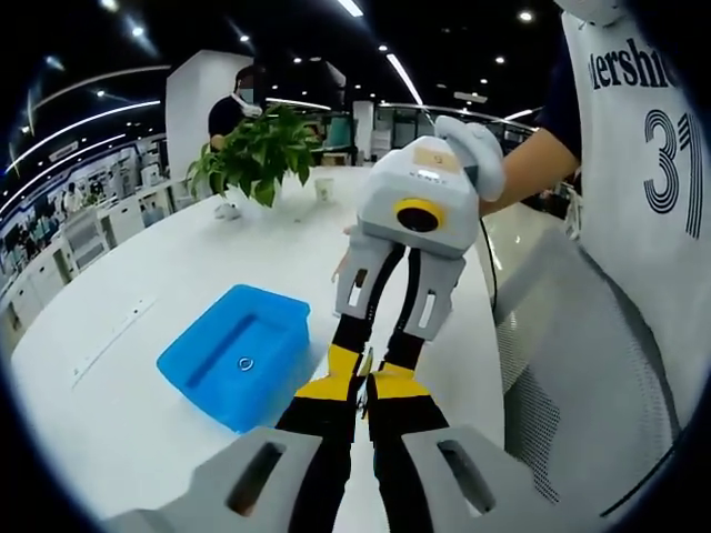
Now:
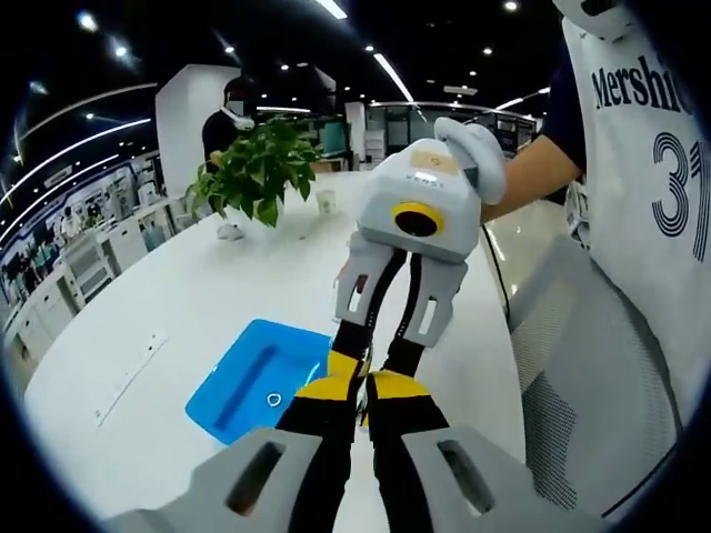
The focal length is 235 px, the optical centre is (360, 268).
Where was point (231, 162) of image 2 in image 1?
[234, 142]
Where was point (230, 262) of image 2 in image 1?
[224, 239]
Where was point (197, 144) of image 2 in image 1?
[203, 128]
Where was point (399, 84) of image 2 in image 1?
[409, 87]
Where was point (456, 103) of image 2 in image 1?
[465, 110]
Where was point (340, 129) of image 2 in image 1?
[346, 124]
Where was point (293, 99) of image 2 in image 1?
[303, 93]
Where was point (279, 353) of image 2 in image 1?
[259, 320]
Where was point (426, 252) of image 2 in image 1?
moved
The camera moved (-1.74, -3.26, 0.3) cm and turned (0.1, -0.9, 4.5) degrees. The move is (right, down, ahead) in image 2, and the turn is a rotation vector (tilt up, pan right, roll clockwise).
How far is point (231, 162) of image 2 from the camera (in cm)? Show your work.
Match in image 1: (234, 142)
Lens distortion: too large to triangulate
Estimated depth: about 49.9 cm
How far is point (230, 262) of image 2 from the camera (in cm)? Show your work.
Match in image 1: (224, 239)
Lens distortion: too large to triangulate
Estimated depth: about 55.6 cm
